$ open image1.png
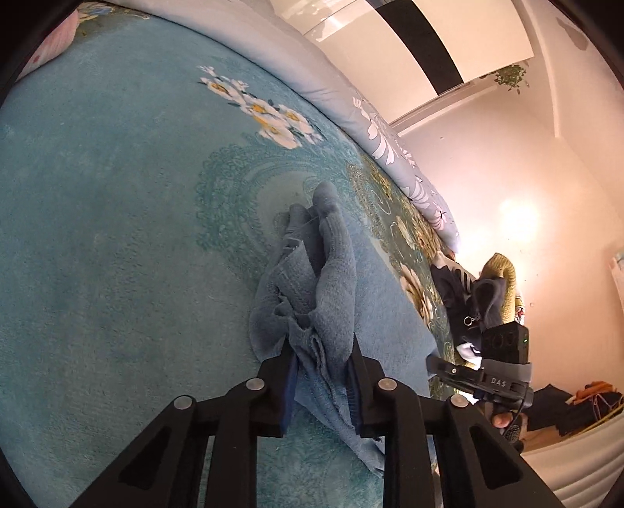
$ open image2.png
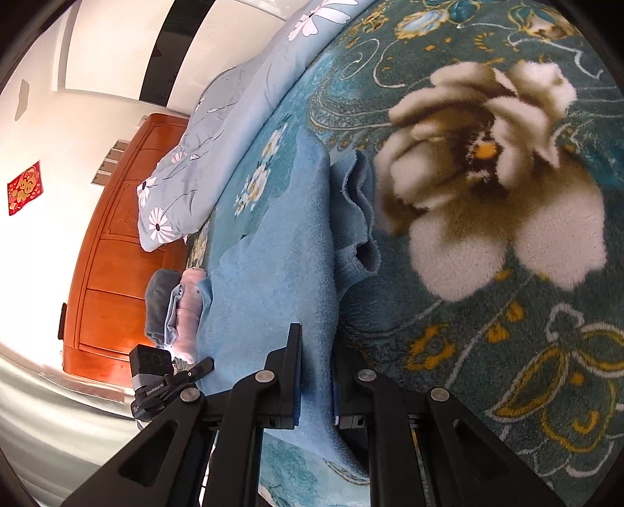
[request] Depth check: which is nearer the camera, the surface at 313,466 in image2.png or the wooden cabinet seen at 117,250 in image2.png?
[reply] surface at 313,466 in image2.png
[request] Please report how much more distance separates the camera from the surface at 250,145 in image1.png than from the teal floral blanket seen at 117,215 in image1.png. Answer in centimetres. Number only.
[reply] 12.0
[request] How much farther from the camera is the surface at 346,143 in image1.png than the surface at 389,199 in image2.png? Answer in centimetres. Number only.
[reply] 32.2
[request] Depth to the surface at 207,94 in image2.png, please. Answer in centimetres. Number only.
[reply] 102.9
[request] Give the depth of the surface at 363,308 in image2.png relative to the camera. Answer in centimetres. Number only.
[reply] 14.0
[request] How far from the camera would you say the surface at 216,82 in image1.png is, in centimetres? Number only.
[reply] 21.5
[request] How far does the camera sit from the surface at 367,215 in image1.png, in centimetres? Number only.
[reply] 36.6
